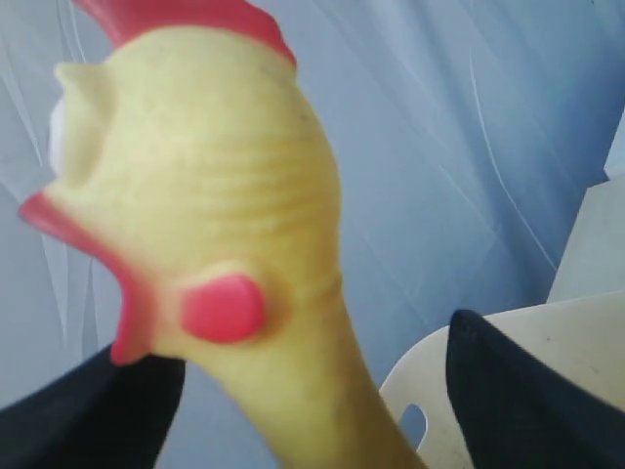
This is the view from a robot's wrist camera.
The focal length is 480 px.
The range from the camera to pixel [561, 101] is 1038 mm.
In camera coordinates, pixel [506, 131] has a depth of 871 mm.
For pixel [519, 187] versus pixel [73, 33], closer to the camera is pixel [73, 33].
Pixel [540, 234] is at a depth of 845 mm.
